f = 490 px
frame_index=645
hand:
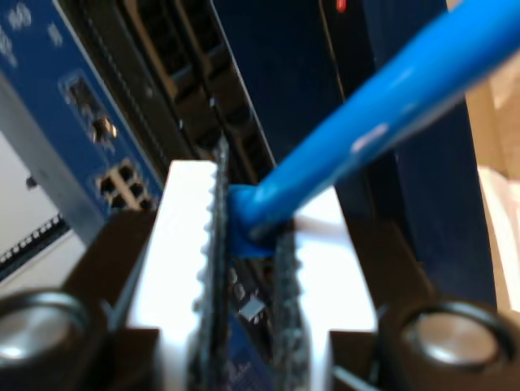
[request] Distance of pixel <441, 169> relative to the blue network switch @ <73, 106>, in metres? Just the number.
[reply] 0.334
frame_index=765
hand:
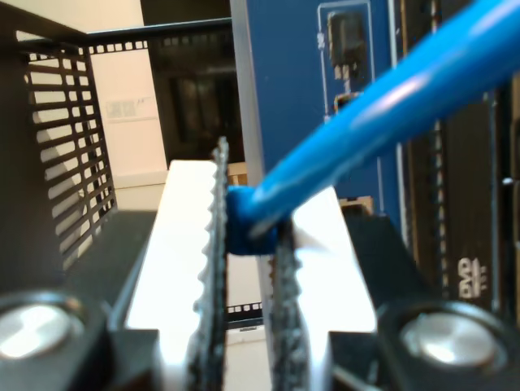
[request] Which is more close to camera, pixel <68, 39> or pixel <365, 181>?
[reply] pixel <365, 181>
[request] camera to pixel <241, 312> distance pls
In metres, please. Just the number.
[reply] 0.876
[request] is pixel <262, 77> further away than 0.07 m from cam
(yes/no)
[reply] yes
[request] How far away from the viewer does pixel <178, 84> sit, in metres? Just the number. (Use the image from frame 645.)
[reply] 0.326
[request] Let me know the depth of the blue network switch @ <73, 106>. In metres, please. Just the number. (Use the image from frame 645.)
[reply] 0.300
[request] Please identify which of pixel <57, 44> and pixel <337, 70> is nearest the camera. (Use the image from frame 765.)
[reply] pixel <337, 70>
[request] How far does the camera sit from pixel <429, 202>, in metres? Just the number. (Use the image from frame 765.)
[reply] 0.158
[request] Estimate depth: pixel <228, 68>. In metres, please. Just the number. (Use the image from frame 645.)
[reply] 0.348
